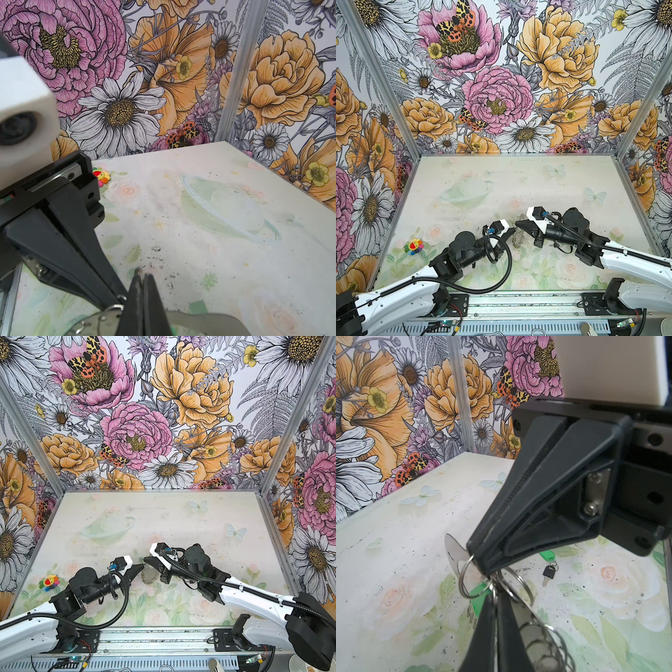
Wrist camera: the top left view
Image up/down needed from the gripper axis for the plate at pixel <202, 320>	down
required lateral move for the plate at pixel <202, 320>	right
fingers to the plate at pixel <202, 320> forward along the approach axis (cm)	9.9
